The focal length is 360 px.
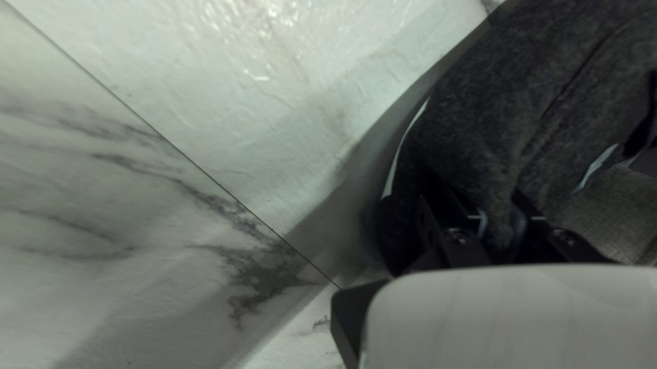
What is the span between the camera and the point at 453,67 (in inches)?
6.57

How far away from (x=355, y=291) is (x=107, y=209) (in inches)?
3.22

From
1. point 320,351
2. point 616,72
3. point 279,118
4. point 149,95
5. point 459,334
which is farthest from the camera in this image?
point 320,351

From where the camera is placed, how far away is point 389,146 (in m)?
0.190

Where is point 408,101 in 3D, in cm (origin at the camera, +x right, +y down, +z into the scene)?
(4.5, -4.2, 17.7)

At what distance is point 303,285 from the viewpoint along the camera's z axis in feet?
0.710

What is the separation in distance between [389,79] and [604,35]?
0.297ft

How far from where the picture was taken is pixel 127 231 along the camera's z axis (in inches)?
4.87

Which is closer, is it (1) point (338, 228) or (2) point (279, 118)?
(2) point (279, 118)

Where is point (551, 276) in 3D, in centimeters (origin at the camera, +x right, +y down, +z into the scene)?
(5.1, 1.9, 7.8)

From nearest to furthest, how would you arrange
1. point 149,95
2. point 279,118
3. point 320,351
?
1. point 149,95
2. point 279,118
3. point 320,351

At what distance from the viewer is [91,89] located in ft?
0.307

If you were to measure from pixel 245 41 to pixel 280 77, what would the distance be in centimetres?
1.9

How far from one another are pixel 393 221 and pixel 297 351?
0.491 ft

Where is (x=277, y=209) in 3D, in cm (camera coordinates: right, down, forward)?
(-1.8, 1.0, 16.4)

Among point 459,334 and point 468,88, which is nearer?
point 459,334

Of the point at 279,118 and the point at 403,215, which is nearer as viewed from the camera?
the point at 279,118

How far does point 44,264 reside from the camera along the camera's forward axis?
0.113 metres

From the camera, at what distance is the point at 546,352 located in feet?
0.205

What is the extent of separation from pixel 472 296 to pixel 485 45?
5.11 inches

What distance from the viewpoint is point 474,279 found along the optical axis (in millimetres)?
77

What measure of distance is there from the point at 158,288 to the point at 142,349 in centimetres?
3.8

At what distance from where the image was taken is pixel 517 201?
0.127 metres
